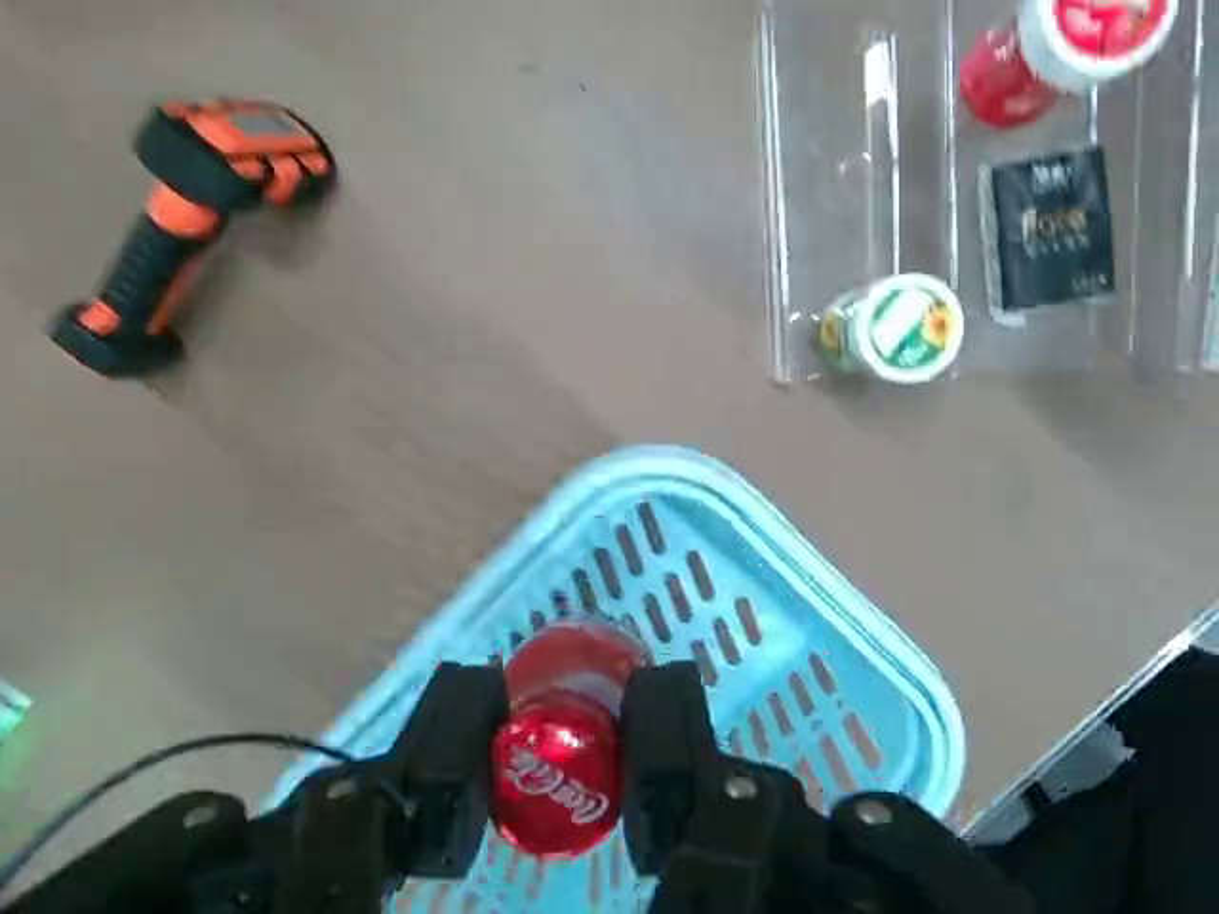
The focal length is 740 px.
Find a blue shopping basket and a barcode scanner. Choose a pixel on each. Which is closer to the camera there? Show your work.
Blue shopping basket: at (762, 617), depth ≈ 51.7 cm
Barcode scanner: at (183, 229), depth ≈ 42.8 cm
Comparison: 42.8 < 51.7
Closer to the camera: barcode scanner
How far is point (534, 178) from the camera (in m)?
0.481
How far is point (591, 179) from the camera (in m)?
0.480
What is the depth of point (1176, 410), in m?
0.485
